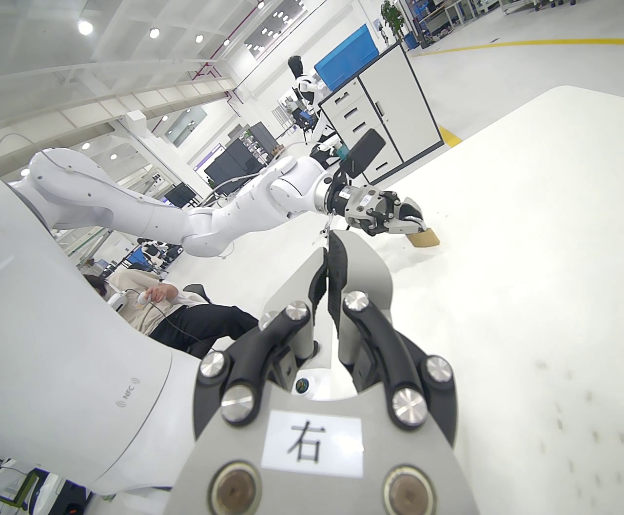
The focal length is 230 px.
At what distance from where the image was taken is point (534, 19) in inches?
103.33

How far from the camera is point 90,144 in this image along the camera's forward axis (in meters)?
4.06

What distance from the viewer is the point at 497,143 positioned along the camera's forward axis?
452mm

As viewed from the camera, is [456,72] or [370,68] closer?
[370,68]

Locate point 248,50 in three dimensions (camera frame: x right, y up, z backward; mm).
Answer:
(-1700, 4996, -5642)

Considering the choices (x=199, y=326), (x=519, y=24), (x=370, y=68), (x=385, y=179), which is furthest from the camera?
(x=519, y=24)

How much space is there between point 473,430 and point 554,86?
2561 millimetres

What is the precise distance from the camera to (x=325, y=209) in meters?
0.42

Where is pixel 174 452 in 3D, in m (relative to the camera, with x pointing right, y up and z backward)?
(-0.198, -0.291, -0.295)

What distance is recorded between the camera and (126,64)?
3.79 m

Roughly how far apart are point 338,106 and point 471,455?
84.66 inches

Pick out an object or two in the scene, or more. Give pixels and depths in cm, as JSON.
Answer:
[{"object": "brass lock", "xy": [425, 238], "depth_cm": 39.0}]

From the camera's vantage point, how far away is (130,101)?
4.16 meters

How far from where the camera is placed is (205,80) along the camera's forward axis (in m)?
5.77

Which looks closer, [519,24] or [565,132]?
[565,132]

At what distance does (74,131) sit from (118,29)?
173.0 centimetres

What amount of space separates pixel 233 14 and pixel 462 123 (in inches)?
237.65

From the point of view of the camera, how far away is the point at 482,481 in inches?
6.85
